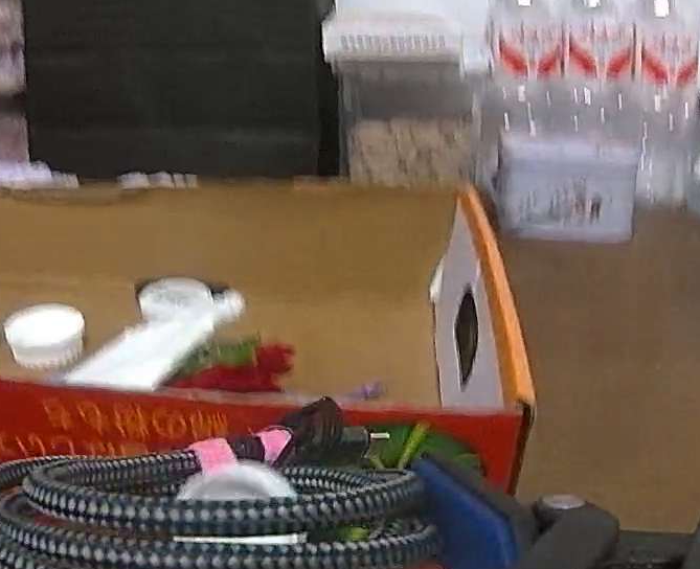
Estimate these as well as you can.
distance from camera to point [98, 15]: 575 mm
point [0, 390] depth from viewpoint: 222 mm
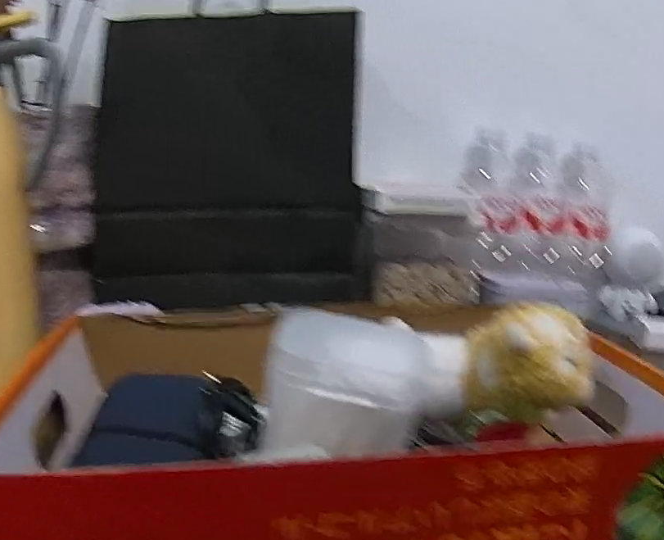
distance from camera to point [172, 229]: 566 mm
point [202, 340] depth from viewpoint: 397 mm
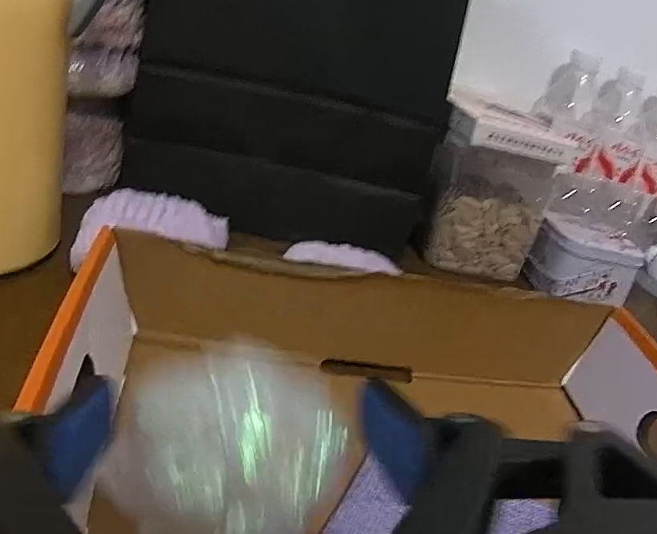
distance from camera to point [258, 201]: 493 mm
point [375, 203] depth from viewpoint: 496 mm
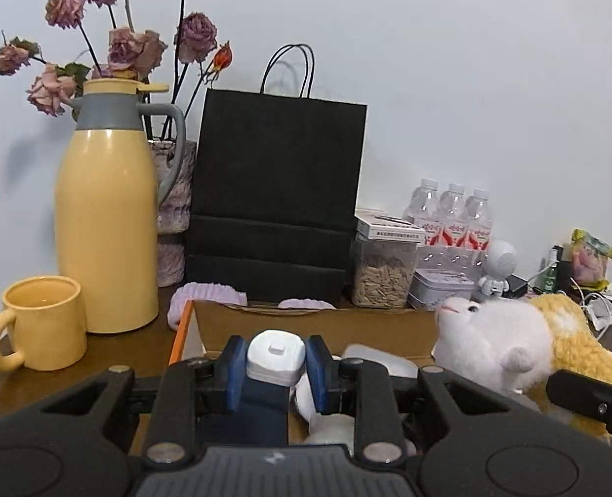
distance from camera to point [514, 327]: 151 mm
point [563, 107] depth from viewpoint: 676 mm
